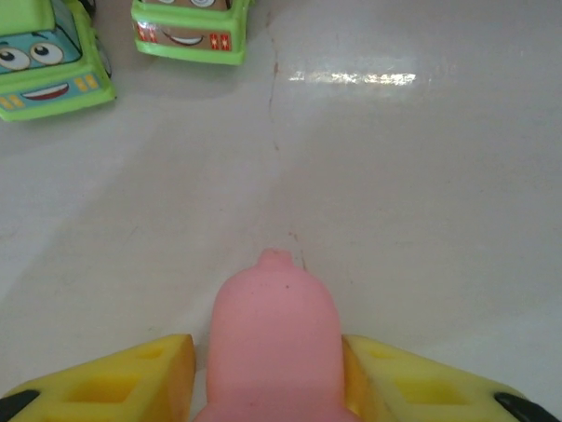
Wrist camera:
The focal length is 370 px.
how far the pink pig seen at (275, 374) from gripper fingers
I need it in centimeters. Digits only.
2.1
